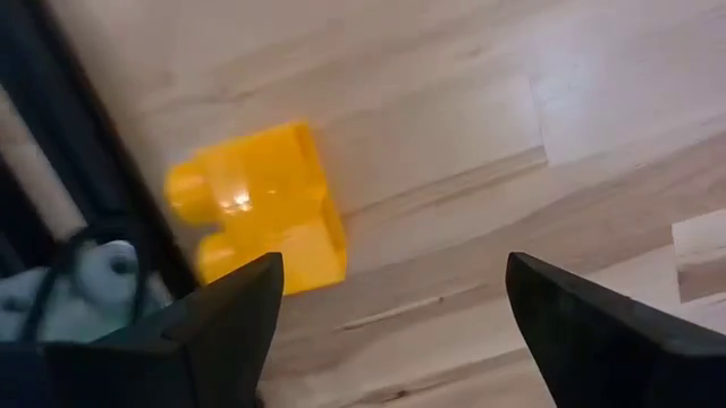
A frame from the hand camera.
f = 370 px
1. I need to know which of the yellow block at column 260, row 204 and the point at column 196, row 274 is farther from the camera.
the point at column 196, row 274
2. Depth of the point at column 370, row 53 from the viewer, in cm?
15.1 centimetres
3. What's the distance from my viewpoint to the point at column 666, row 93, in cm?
15.3 centimetres
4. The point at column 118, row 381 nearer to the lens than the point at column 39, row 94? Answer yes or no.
yes
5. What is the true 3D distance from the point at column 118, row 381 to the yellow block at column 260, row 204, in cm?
9.1 centimetres
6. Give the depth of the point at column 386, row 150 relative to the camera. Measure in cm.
16.2 centimetres
